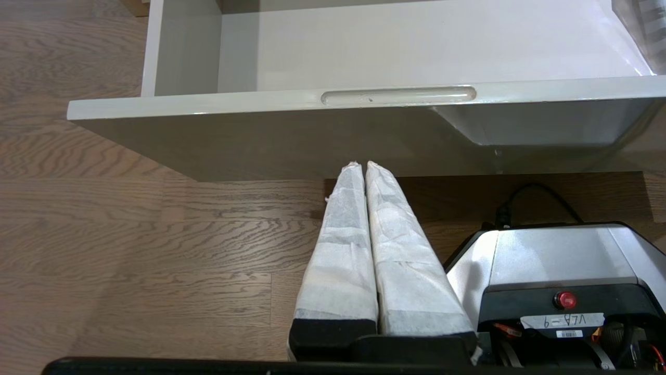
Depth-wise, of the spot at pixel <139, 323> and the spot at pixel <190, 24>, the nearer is the spot at pixel <190, 24>.
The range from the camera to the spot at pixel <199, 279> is 32.8 in.
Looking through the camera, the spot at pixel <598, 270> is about 22.0 in away.
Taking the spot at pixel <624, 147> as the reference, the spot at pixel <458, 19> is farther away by 5.8 in.
